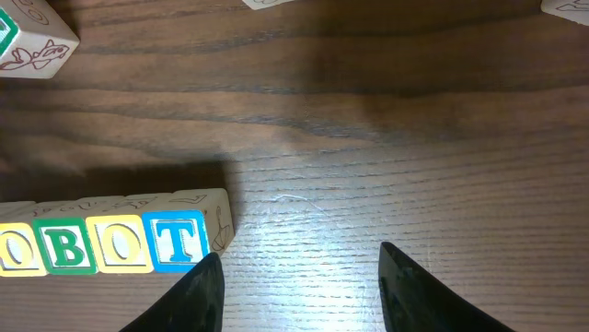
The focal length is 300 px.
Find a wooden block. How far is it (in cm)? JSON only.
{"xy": [189, 226], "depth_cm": 13.0}
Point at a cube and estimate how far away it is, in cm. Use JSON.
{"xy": [40, 41], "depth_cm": 13.2}
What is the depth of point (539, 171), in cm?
13.1
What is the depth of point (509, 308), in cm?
14.8
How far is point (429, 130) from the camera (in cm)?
13.5
